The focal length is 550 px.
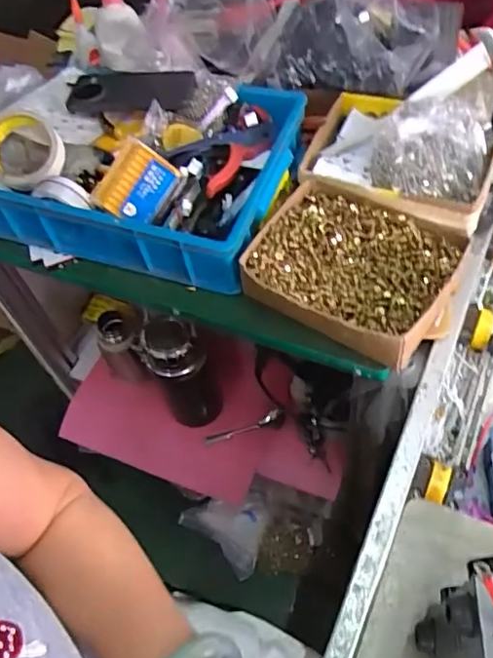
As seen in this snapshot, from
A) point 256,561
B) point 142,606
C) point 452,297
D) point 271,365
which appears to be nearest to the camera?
point 142,606

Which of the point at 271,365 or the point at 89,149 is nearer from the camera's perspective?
the point at 89,149

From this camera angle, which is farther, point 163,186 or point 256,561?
point 256,561

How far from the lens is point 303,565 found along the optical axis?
3.770ft

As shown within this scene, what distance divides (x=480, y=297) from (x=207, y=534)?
818 mm

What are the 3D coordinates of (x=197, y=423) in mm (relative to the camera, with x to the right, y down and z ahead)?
(-90, 175, 997)

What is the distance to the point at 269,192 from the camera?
644 millimetres

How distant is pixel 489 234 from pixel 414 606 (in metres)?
0.46

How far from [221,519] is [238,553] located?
0.277 feet

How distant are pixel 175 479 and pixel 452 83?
0.77 m

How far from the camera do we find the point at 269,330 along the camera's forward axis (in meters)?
0.62

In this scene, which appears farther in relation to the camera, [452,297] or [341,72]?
[341,72]

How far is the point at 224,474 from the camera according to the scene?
984 mm

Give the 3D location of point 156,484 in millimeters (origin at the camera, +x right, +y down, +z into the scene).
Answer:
(-206, 360, 1237)

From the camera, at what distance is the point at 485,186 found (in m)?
0.65

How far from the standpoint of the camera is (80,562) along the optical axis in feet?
1.16

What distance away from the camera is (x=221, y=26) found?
0.98m

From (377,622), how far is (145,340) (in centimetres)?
53.0

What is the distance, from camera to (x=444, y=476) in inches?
20.17

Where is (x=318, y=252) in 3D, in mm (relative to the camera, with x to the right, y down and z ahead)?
(84, -87, 640)

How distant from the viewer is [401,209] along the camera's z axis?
642mm

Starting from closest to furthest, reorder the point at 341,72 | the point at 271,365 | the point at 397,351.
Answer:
the point at 397,351, the point at 341,72, the point at 271,365

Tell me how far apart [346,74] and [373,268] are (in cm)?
29.7
